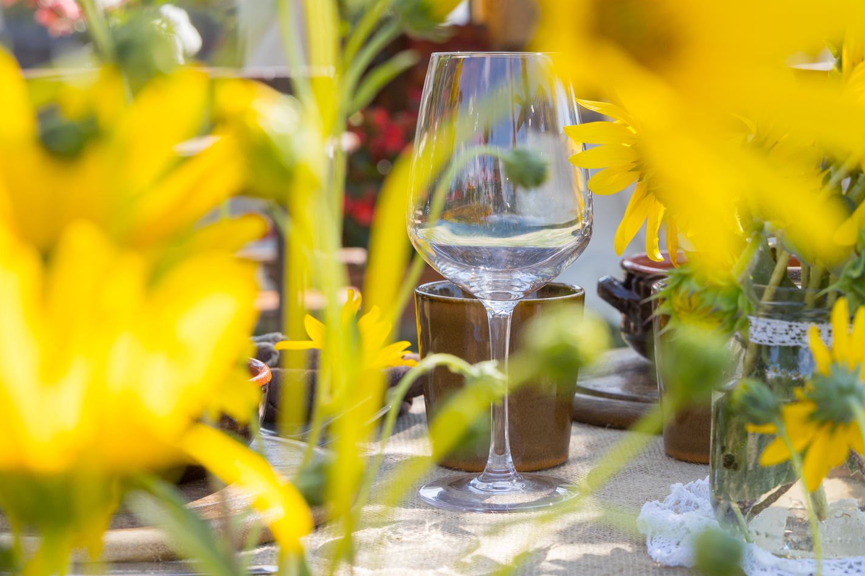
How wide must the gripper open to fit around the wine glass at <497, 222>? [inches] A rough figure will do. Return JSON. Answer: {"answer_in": 3}
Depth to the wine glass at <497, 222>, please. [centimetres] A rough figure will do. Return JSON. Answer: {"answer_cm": 83}
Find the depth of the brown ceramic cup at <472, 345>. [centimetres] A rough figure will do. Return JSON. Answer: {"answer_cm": 91}
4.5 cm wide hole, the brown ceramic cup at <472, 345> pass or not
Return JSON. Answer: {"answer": false}
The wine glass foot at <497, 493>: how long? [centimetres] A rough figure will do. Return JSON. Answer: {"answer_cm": 8}
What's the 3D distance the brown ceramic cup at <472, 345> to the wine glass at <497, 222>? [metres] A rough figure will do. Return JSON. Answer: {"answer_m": 0.10}
